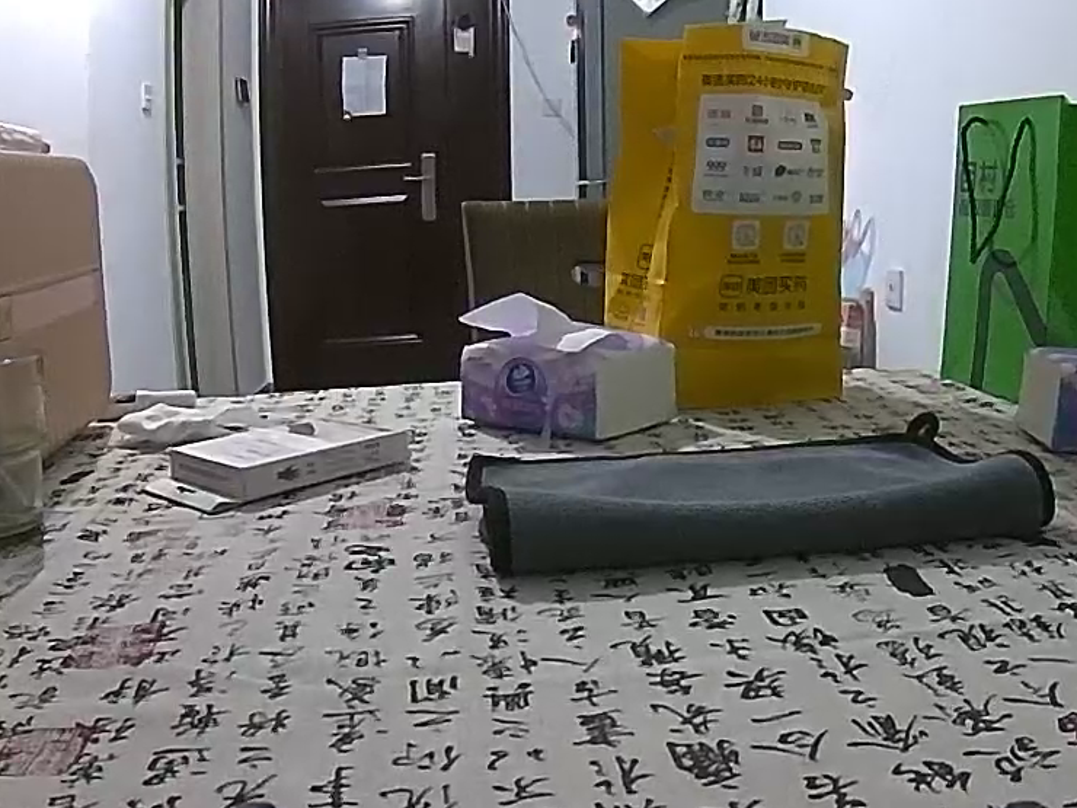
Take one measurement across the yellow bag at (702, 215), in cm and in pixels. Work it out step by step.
Actual size ≈ 19.2 cm
Opposite edges: (609, 214), (841, 217)
Size in pixels = √((841 − 609)² + (217 − 214)²) = 232 px
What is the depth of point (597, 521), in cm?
49.7
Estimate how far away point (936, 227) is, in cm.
204.1
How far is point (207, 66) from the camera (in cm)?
392.7
